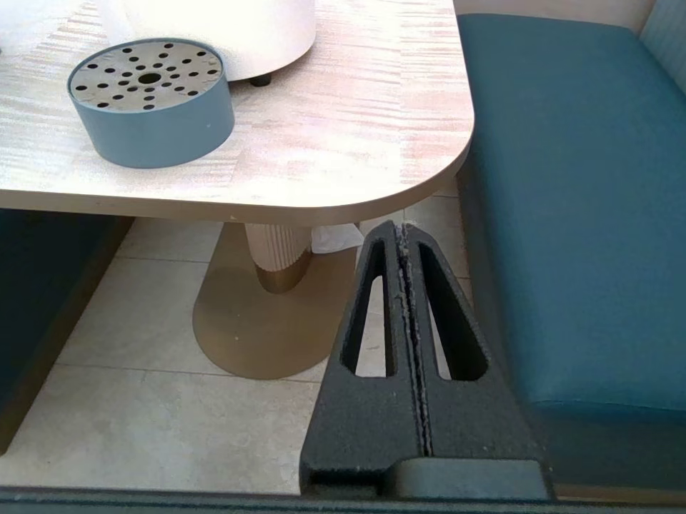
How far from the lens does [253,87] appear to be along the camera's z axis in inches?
17.82

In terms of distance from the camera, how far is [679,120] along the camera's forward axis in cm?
94.5

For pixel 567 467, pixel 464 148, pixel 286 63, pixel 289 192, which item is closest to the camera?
pixel 289 192

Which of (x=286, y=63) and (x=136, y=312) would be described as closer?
(x=286, y=63)

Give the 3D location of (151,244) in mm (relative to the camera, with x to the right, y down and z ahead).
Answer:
(-529, -35, 1293)

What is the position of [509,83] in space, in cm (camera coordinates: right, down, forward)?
(38.0, -39.8, 104.0)

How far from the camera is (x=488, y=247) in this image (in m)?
0.789

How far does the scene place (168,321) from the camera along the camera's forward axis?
1127mm

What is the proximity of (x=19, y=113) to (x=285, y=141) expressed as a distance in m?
0.247

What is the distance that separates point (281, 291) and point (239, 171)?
0.838 meters

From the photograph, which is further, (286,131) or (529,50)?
(529,50)

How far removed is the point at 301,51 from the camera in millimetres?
458

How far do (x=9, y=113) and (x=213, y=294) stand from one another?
2.645ft

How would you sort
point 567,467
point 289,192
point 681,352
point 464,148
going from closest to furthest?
point 289,192 → point 464,148 → point 681,352 → point 567,467

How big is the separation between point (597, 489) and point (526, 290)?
399 millimetres

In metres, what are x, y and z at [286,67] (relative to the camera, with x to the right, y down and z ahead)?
(-0.058, -0.197, 0.480)

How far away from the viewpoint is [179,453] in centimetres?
93.2

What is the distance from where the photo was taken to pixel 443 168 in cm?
36.9

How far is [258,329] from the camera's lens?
1123 mm

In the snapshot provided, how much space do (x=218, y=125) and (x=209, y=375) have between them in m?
0.783

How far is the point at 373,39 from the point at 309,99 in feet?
0.474

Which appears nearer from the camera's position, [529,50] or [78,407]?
[78,407]

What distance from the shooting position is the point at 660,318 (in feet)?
2.035
